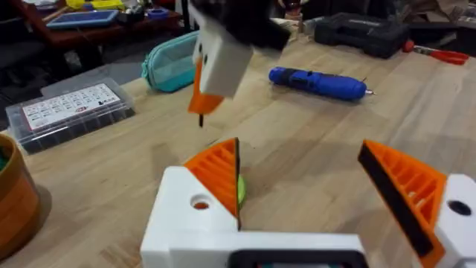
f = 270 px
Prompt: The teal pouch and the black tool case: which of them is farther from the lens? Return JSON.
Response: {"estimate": "black tool case"}

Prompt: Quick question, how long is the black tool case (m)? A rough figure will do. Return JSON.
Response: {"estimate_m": 0.26}

